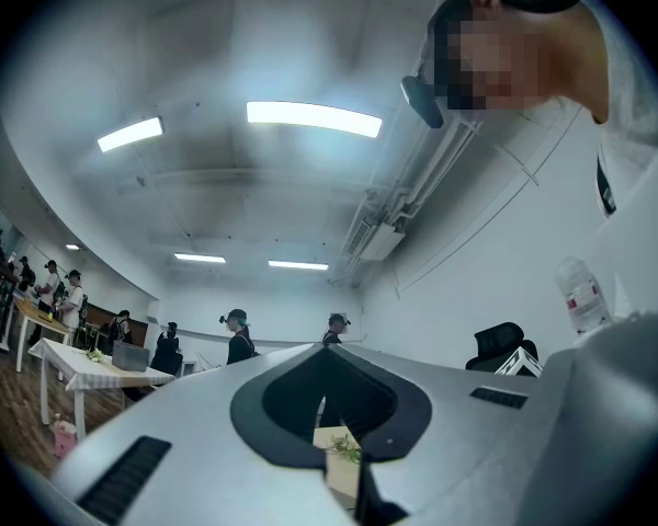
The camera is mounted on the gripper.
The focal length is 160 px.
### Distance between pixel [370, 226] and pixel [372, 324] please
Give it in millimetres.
Somewhere around 2589 millimetres.

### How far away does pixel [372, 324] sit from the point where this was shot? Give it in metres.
It's about 3.903 metres away.

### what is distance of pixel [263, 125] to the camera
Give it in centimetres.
It's roughly 169.3 centimetres from the lens.

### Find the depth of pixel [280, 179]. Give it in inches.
Roughly 92.1 inches from the viewpoint.

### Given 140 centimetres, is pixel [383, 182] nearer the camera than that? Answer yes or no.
No

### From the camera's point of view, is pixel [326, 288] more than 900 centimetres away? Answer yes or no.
No

